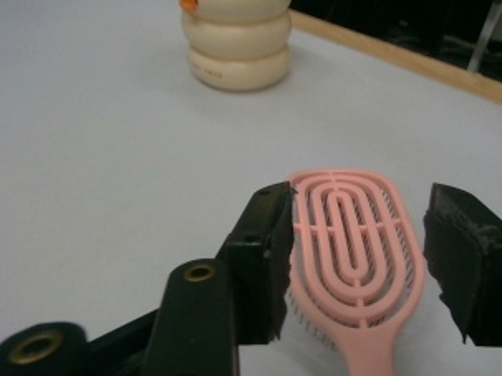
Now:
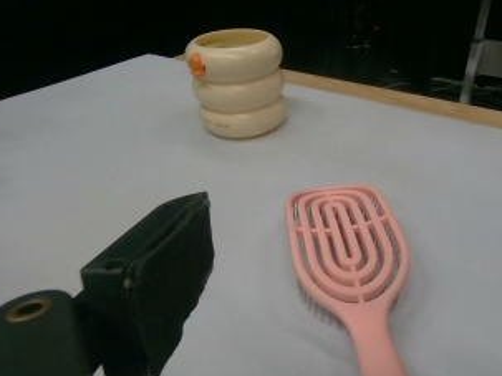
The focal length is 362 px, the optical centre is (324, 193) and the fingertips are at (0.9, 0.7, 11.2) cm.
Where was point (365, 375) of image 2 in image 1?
out of view
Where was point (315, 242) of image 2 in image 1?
[314, 243]
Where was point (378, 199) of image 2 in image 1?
[391, 193]
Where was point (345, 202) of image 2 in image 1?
[352, 194]
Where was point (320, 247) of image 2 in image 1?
[320, 250]
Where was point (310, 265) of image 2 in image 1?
[306, 273]
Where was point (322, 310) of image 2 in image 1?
[315, 329]
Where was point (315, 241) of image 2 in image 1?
[315, 241]
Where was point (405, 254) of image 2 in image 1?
[420, 270]
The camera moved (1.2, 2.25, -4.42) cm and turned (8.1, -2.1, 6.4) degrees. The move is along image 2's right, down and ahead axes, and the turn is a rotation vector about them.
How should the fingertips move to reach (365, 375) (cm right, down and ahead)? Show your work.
Match in image 1: out of view, so can't triangulate
Depth ~ 17.3 cm
Right of the camera = (x - centre x) * depth / focal length = (365 - 324) * 17.3 / 362 = 2.0 cm
Down from the camera = (y - centre y) * depth / focal length = (375 - 193) * 17.3 / 362 = 8.7 cm
Offset = (right, down, depth) - fingertips = (2.0, 8.7, 17.3) - (0.9, 0.7, 11.2) = (1.1, 8.0, 6.1) cm
Would closing now pinch that exact spot? no
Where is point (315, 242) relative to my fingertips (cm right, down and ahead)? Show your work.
Match in image 1: (314, 243)
Lens distortion: small
Without the rotation = (314, 243) rotated by (-8.1, 2.1, -6.4) degrees = (336, 297)
Disparity in y = 297 - 242 = 55 px
Pixels from centre = 297 - 193 = 104 px
Depth = (focal length * move down - pixels from centre * move ahead) / disparity = (362 * 2.25 - 104 * (-4.42)) / 55 = (814.5 - (-459.68)) / 55 = 1274.18 / 55 = 23.2 cm
Right of the camera = (x - centre x) * depth / focal length = (315 - 324) * 23.2 / 362 = -0.6 cm
Down from the camera = (y - centre y) * depth / focal length = (242 - 193) * 23.2 / 362 = 3.1 cm
Offset = (right, down, depth) - fingertips = (-0.6, 3.1, 23.2) - (0.9, 0.7, 11.2) = (-1.5, 2.4, 12.0) cm
Would closing now pinch that exact spot? no
